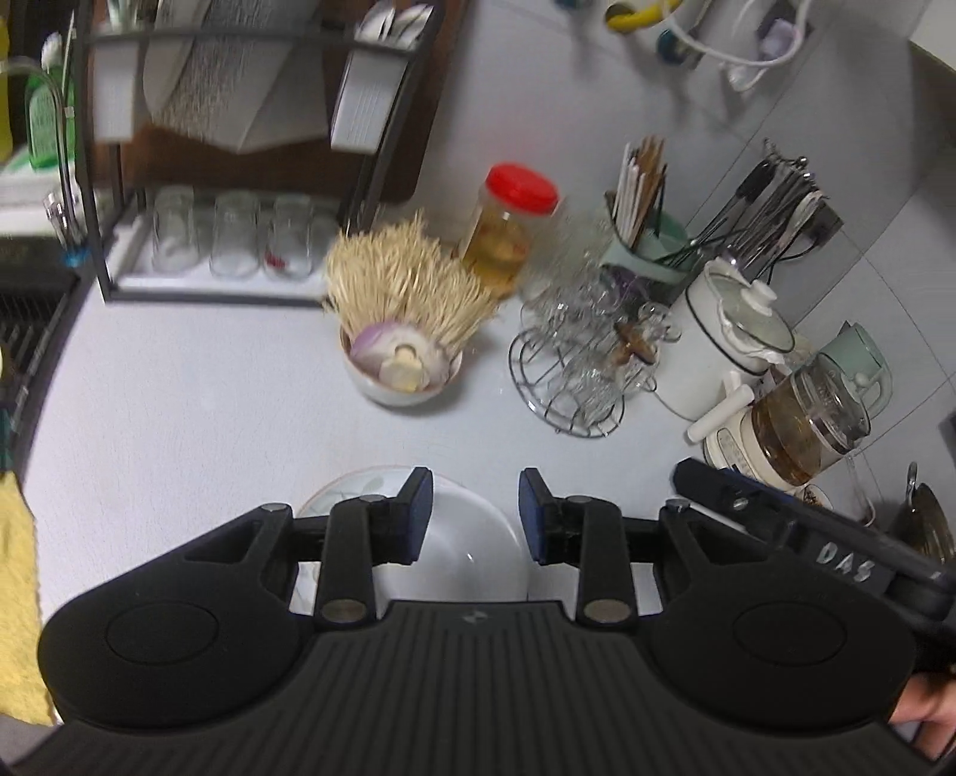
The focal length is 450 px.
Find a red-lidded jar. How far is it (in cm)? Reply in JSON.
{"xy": [515, 200], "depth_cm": 49.8}
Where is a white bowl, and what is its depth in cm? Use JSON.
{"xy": [373, 389], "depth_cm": 38.4}
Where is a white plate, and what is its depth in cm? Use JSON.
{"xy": [472, 556], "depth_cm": 31.7}
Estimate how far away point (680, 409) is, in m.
0.612
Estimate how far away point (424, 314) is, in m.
0.415
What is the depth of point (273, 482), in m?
0.347
